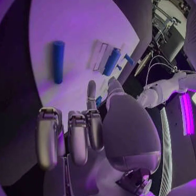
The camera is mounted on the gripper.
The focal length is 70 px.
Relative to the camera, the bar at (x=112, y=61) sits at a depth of 6.1 in.
